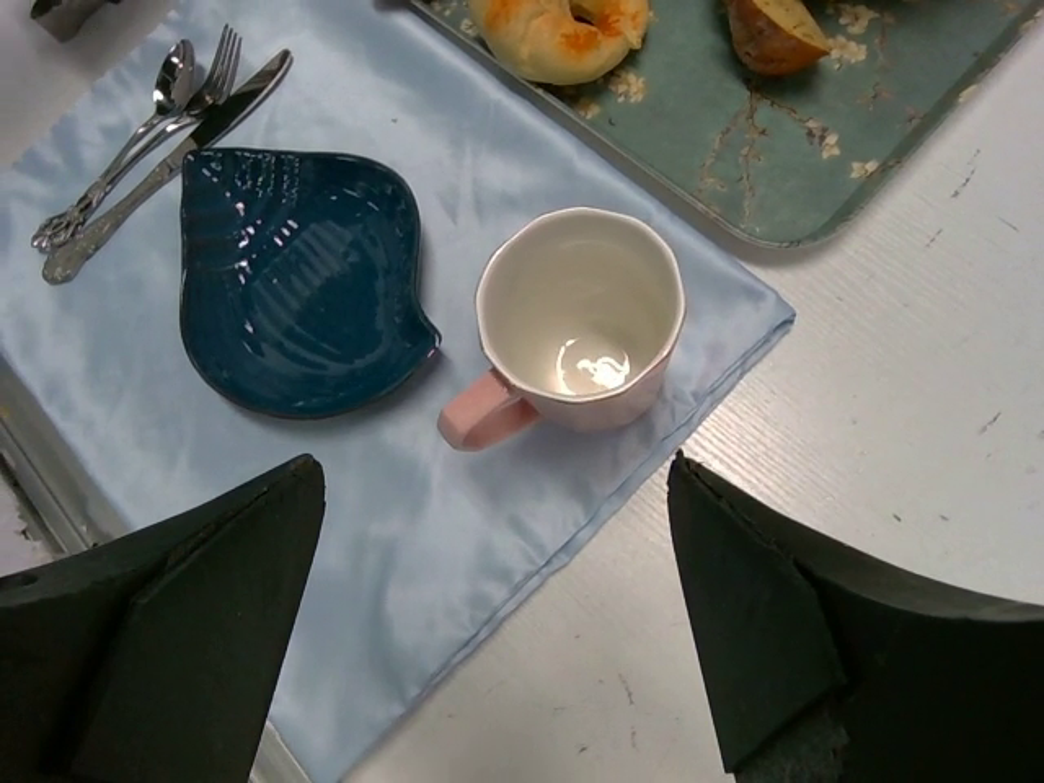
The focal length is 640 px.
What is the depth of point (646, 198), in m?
0.37
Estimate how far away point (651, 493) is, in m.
0.34
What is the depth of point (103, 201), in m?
0.44
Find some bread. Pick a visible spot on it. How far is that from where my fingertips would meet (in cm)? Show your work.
Where the fingertips would meet: at (495, 472), depth ≈ 14.9 cm
Bread: at (545, 44), depth ≈ 36.0 cm
Ahead = object depth - fingertip depth = 36.0 - 14.9 = 21.1 cm
Right of the fingertips ≈ 1.9 cm
Down from the fingertips ≈ -21.9 cm
Distance = √(ahead² + right² + down²) = √(21.1² + 1.9² + (-21.9)²) = 30.5 cm
